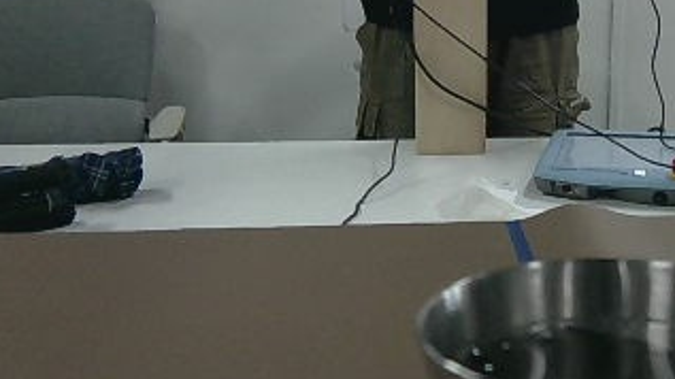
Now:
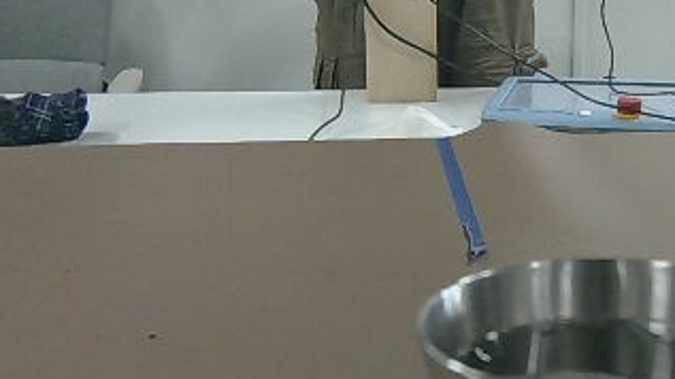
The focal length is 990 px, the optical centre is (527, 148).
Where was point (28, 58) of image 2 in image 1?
[72, 95]
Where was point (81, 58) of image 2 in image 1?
[124, 95]
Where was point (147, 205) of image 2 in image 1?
[228, 305]
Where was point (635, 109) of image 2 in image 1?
out of view
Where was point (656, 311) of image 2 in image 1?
moved
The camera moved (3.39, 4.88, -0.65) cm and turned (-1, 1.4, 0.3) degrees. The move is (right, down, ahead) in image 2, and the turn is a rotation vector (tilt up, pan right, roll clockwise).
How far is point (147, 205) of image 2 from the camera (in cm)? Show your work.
Match in image 1: (228, 305)
Lens distortion: small
Without the rotation = (228, 305) rotated by (1, -1.4, -0.3) degrees = (203, 290)
Parallax in y = 290 - 205 = 85 px
Pixels from centre = 290 - 148 = 142 px
Depth = (focal length * move down - pixels from centre * move ahead) / parallax = (990 * 4.88 - 142 * (-0.65)) / 85 = (4831.2 - (-92.3)) / 85 = 4923.5 / 85 = 57.9 cm
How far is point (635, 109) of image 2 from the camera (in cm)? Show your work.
Match in image 1: out of view, so can't triangulate
Estimated depth ≈ 112.4 cm
